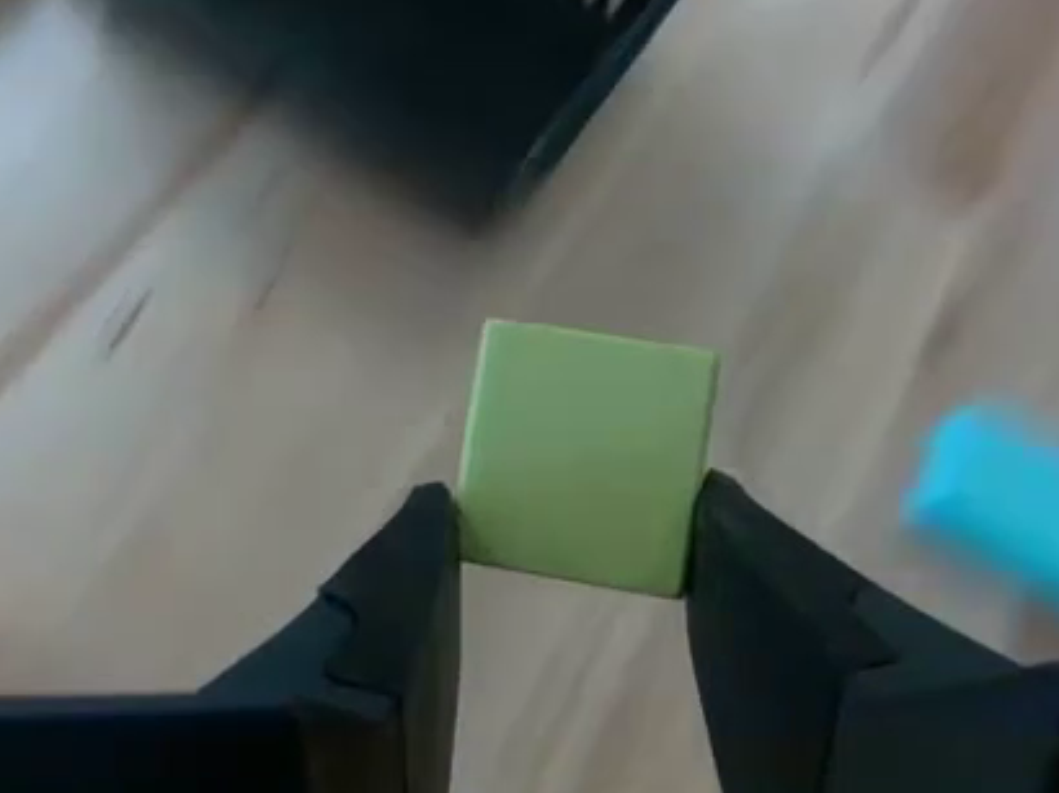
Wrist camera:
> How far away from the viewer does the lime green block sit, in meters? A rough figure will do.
about 0.10m
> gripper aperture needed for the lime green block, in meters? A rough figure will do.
about 0.03m
